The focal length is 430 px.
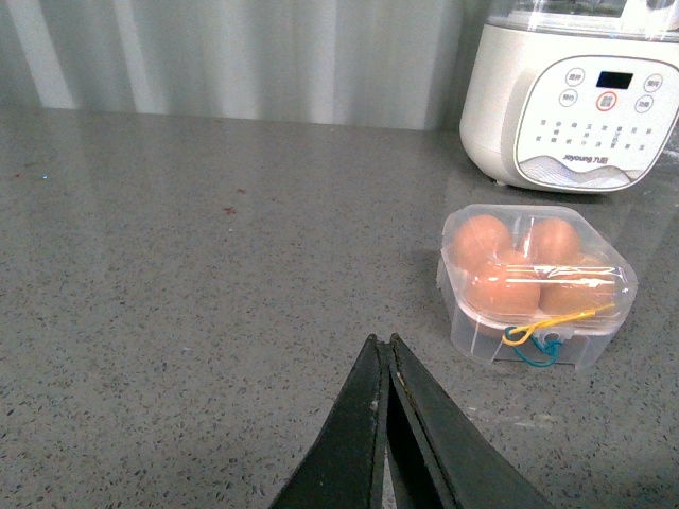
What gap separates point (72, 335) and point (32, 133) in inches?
19.83

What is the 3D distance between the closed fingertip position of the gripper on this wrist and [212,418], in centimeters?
14.5

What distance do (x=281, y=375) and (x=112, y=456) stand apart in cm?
8.9

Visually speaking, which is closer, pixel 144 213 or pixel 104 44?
pixel 144 213

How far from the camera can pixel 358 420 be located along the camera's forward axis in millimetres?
70

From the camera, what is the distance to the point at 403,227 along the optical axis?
0.406 metres

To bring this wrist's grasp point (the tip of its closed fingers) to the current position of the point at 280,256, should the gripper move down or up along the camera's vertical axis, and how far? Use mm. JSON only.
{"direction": "up", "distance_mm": 25}

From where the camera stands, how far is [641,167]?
1.459ft

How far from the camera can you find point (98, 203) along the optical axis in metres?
0.417

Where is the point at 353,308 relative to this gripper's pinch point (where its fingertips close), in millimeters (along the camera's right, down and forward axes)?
(1, 11, 193)

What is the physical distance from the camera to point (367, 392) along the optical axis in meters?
0.077

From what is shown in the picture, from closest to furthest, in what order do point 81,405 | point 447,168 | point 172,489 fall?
point 172,489 < point 81,405 < point 447,168

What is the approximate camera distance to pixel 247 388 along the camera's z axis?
0.230 metres

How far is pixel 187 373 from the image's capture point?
0.777 feet

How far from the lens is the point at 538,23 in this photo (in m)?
0.432

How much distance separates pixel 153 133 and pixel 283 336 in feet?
1.673

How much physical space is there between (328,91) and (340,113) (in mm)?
39

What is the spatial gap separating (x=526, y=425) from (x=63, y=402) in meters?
0.240

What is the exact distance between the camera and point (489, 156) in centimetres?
48.7

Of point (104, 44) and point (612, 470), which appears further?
point (104, 44)

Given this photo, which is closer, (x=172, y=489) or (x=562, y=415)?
(x=172, y=489)

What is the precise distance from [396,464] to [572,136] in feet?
1.479

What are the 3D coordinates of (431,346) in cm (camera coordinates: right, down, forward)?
(5.8, 5.3, 26.6)

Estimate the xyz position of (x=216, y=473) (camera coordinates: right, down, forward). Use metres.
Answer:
(-0.055, 0.095, 0.189)

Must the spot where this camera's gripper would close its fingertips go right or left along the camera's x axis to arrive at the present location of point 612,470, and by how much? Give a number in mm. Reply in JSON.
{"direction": "right", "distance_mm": 122}

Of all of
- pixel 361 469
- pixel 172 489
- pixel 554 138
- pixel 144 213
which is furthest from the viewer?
pixel 554 138

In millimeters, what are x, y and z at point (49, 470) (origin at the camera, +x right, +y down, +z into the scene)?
(-129, 93, 187)
